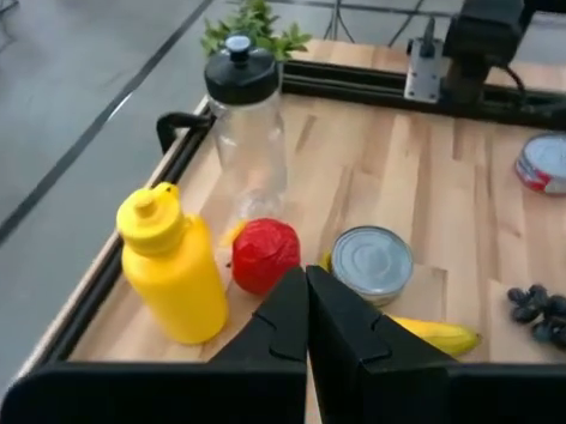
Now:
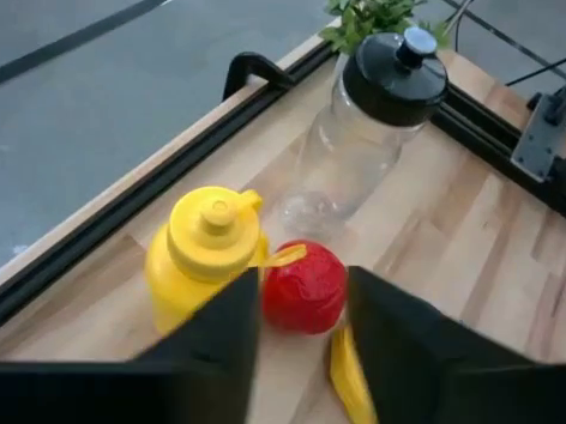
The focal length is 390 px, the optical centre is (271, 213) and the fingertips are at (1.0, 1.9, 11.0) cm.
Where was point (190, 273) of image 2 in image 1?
[146, 251]
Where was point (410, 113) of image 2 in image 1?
[262, 88]
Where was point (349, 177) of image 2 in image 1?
[261, 159]
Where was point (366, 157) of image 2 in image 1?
[259, 135]
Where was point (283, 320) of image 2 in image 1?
[256, 282]
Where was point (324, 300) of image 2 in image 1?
[277, 252]
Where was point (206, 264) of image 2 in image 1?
[149, 236]
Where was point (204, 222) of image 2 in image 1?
[136, 210]
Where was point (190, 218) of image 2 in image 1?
[129, 214]
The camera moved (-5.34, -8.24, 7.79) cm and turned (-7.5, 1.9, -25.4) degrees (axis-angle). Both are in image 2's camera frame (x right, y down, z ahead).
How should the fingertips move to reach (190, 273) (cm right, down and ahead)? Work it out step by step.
Same point in image 1: (146, 251)
Lens distortion: small
Corrected for the turn = (146, 251) rotated by (7.5, -1.9, 25.4) degrees = (138, 141)
Disparity in y = 141 - 273 = -132 px
Pixels from centre = 141 - 213 = -72 px
Depth = (focal length * move down - pixels from centre * move ahead) / disparity = (390 * (-8.24) - (-72) * 7.79) / (-132) = (-3213.6 - (-560.88)) / (-132) = -2652.72 / (-132) = 20.1 cm
Right of the camera = (x - centre x) * depth / focal length = (190 - 271) * 20.1 / 390 = -4.2 cm
Down from the camera = (y - centre y) * depth / focal length = (273 - 213) * 20.1 / 390 = 3.1 cm
Offset = (right, down, depth) - fingertips = (-4.2, 3.1, 20.1) - (1.0, 1.9, 11.0) = (-5.2, 1.2, 9.1) cm
Would closing now pinch that exact spot? no
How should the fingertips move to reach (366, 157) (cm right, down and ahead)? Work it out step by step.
Same point in image 1: (259, 135)
Lens distortion: small
Corrected for the turn = (259, 135) rotated by (7.5, -1.9, 25.4) degrees = (293, 81)
Disparity in y = 81 - 157 = -76 px
Pixels from centre = 81 - 213 = -132 px
Depth = (focal length * move down - pixels from centre * move ahead) / disparity = (390 * (-8.24) - (-132) * 7.79) / (-76) = (-3213.6 - (-1028.28)) / (-76) = -2185.32 / (-76) = 28.8 cm
Right of the camera = (x - centre x) * depth / focal length = (366 - 271) * 28.8 / 390 = 7.0 cm
Down from the camera = (y - centre y) * depth / focal length = (157 - 213) * 28.8 / 390 = -4.1 cm
Offset = (right, down, depth) - fingertips = (7.0, -4.1, 28.8) - (1.0, 1.9, 11.0) = (6.0, -6.0, 17.8) cm
Would closing now pinch that exact spot? no
